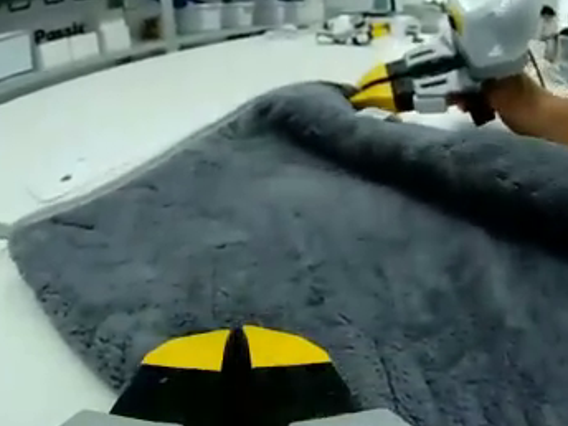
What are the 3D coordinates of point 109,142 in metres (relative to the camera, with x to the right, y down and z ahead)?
(-0.181, -0.071, 0.328)

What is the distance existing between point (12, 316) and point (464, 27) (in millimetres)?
378

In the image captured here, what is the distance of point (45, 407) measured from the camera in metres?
0.097

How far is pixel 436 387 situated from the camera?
11.5cm

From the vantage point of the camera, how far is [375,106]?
0.342 meters

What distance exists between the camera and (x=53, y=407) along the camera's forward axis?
3.85 inches

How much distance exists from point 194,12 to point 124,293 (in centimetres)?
327.6

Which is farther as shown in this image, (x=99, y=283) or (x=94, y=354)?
(x=99, y=283)

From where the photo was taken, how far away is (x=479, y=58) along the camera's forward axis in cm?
25.3

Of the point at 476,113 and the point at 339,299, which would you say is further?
the point at 476,113

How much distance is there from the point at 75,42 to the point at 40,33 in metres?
0.391

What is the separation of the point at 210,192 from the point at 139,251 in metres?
0.070

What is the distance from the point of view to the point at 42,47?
1603 millimetres

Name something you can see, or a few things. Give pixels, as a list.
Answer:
- grey fluffy towel [355, 256]

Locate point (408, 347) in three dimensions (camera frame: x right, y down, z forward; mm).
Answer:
(54, 57, 134)

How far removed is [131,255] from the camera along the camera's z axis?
0.582 feet

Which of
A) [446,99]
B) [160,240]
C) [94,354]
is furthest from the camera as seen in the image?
[446,99]

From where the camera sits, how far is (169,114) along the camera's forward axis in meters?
0.399
